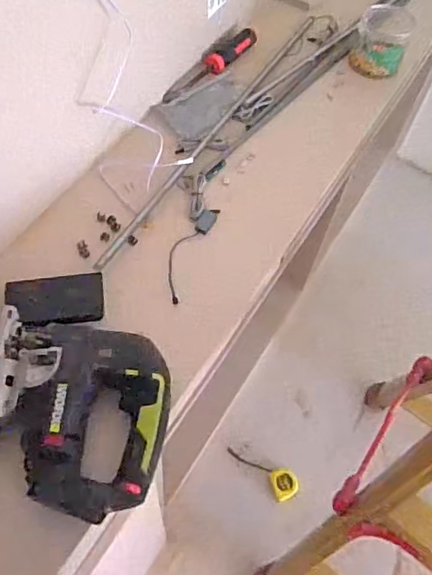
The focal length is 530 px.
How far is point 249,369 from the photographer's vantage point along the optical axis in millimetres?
1605

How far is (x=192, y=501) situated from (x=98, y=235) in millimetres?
1023

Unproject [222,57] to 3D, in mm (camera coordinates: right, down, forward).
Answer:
(12, -440, 987)

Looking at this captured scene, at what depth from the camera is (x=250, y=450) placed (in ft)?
5.112

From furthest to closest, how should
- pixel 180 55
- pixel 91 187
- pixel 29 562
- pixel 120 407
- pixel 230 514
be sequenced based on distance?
pixel 230 514, pixel 180 55, pixel 91 187, pixel 29 562, pixel 120 407

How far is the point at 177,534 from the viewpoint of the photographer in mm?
1536

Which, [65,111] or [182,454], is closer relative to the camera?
[65,111]

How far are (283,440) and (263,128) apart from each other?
0.976 meters

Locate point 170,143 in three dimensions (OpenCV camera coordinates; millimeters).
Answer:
(-77, -242, 872)

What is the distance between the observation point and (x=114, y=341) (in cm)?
62.3

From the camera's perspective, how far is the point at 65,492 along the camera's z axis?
574mm

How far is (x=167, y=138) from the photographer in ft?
2.859

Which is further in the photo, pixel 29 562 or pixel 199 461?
pixel 199 461

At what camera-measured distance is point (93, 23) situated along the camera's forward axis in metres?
0.678

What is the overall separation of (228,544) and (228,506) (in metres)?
0.093

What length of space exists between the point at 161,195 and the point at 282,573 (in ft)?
3.041

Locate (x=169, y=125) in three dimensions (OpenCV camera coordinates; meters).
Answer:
(-0.081, -0.281, 0.901)

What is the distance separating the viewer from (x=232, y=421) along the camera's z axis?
156.5 cm

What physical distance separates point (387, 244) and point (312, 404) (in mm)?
814

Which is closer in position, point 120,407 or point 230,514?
point 120,407

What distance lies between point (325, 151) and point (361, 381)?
942 millimetres

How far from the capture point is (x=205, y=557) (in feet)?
4.992

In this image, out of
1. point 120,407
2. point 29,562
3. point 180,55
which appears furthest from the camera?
point 180,55
